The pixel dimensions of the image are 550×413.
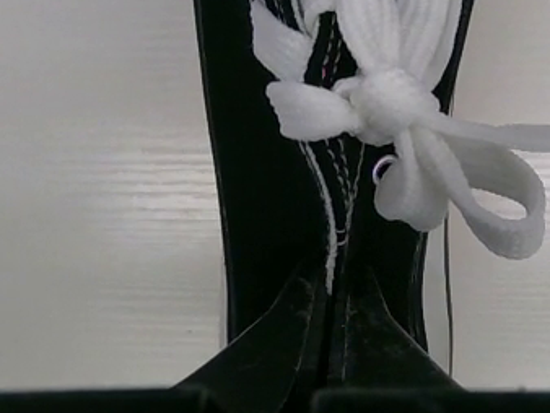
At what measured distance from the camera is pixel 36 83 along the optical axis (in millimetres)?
279

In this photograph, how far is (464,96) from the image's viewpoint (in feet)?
0.860

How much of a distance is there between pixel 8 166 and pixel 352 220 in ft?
0.633

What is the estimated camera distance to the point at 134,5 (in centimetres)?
27.6

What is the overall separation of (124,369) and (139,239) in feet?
0.177

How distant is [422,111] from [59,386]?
0.220 m

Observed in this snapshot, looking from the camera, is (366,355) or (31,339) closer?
(366,355)

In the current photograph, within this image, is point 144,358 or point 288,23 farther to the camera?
point 144,358

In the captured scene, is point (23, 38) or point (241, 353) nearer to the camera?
point (241, 353)

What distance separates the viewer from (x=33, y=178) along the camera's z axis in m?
0.279

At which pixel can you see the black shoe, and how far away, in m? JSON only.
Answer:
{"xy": [326, 47], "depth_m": 0.125}

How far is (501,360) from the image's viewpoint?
259 millimetres

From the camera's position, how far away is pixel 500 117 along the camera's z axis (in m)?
0.260

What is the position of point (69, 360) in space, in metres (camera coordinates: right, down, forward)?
(-0.084, 0.063, 0.276)

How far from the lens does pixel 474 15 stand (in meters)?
0.262

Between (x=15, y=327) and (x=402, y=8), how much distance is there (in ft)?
0.729

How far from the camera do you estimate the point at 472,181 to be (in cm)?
11.8

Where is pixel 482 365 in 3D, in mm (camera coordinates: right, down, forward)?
(87, 67, 259)
